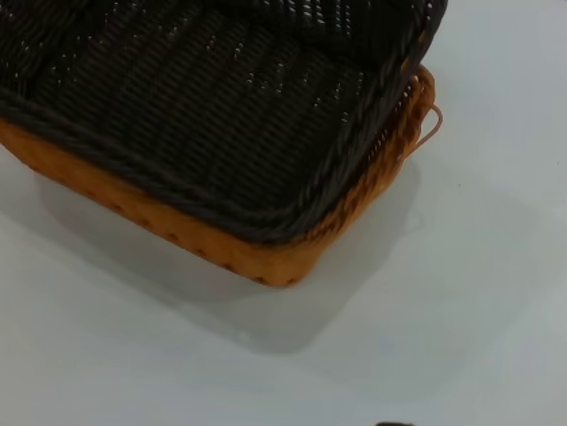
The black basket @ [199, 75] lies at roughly 59.7cm from the camera.
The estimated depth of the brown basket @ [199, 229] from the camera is 48.7cm.
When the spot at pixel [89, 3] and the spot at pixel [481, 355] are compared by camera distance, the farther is the spot at pixel [89, 3].
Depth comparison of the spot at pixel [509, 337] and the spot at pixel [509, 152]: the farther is the spot at pixel [509, 152].
